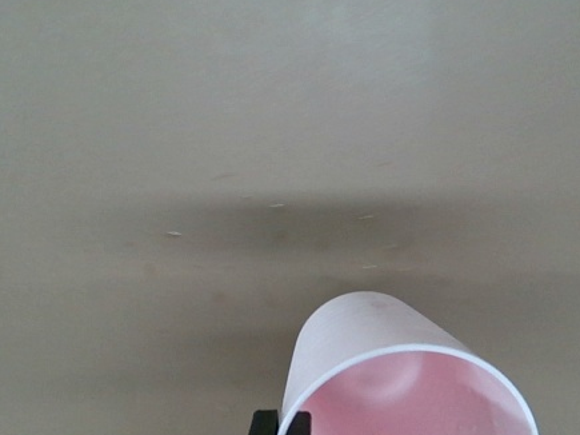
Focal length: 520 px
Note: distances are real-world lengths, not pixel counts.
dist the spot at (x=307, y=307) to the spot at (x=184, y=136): 121 mm
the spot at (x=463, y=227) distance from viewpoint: 292 mm
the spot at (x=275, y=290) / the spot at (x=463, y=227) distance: 115 mm
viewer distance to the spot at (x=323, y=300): 307 mm
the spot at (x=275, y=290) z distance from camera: 308 mm
